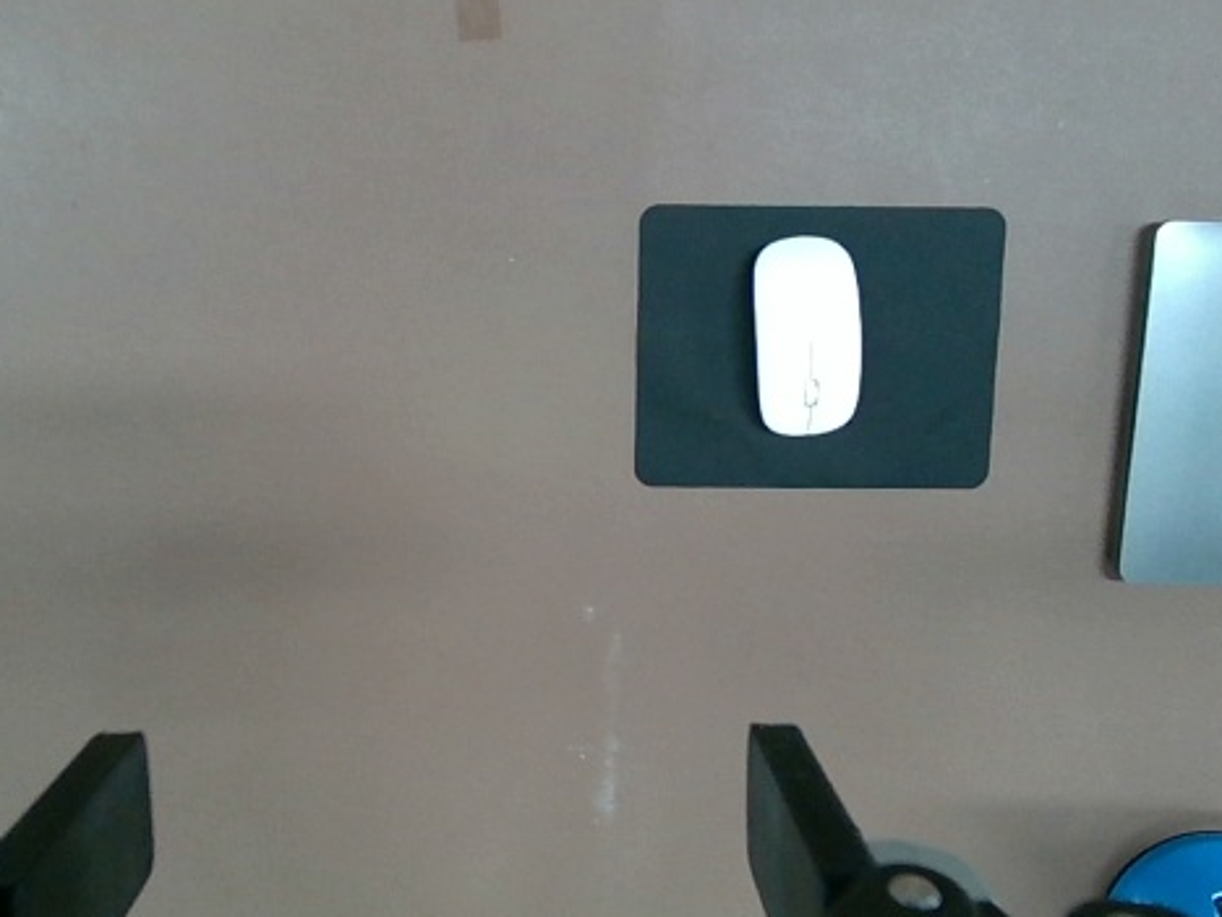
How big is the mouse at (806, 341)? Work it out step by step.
Actual size ≈ 11.3 cm
Edge pixels: (806, 236), (806, 434)
Size in pixels = 434 - 236 = 198 px
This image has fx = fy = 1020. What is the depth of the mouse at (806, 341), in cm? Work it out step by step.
Depth = focal length × actual size / size in pixels = 1020 × 11.3 / 198 = 58.2 cm
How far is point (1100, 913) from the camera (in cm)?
9.9
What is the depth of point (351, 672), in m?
0.614
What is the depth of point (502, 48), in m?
0.556
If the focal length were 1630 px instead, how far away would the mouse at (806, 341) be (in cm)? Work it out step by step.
Depth = focal length × actual size / size in pixels = 1630 × 11.3 / 198 = 93.0 cm
